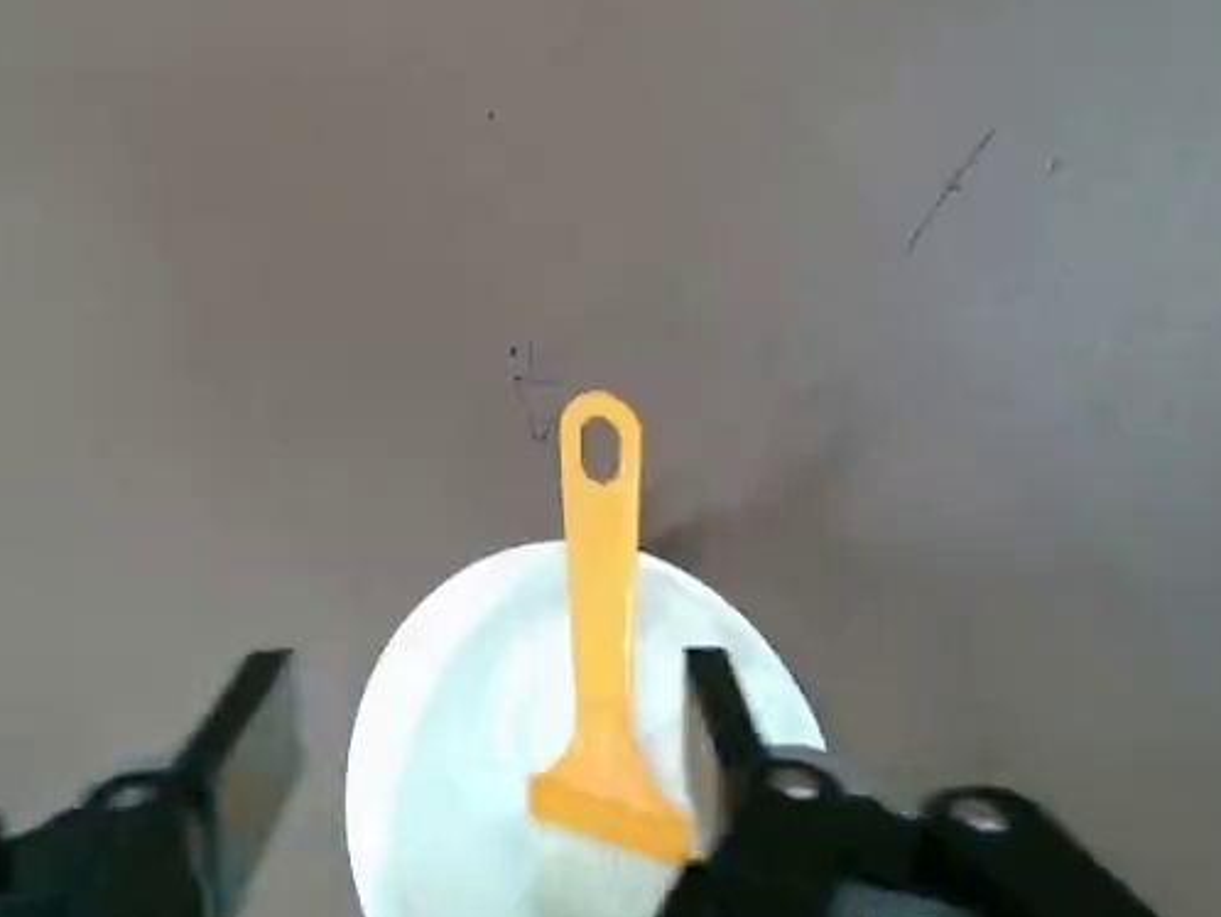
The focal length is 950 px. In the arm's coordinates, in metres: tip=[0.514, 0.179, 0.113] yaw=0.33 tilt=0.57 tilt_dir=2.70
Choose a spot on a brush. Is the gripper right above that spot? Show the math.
Brush: at (611, 837)
Going straight down, the gripper lands at: (645, 655)
Offset right in the image ≈ -0.016 m
Offset up in the image ≈ -0.043 m
Image right, in the arm's axes = (cos(yaw), sin(yaw)) = (cos(0.33), sin(0.33)) = (0.946, 0.324)
Image up, in the arm's axes = (-sin(yaw), cos(yaw)) = (-0.324, 0.946)
Move = offset right × image right + offset up × image up = -0.016 × (0.946, 0.324) + (-0.043) × (-0.324, 0.946) = (-0.001, -0.046) m
New position = tip + move = (0.514, 0.179) + (-0.001, -0.046) = (0.513, 0.133) m
Length of the move = √((-0.001)² + (-0.046)²) = 0.046 m
Lined up (within 0.02 m)? 0.046 ≥ 0.02, so no
